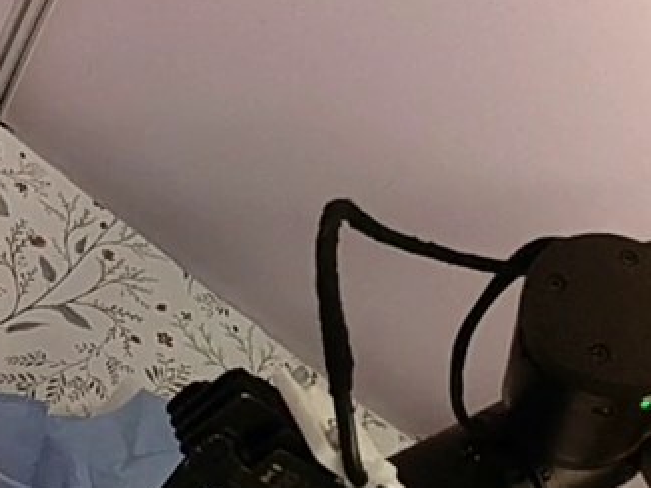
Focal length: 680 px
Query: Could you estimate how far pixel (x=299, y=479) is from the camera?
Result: 16.4 cm or so.
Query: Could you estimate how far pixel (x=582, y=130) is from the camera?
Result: 60.0 cm or so.
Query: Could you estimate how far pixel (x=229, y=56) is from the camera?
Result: 65.2 cm or so.
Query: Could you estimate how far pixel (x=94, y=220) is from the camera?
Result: 66.0 cm or so.
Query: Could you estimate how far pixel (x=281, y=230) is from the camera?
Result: 70.8 cm or so.
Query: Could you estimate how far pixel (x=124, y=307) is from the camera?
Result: 59.8 cm or so.
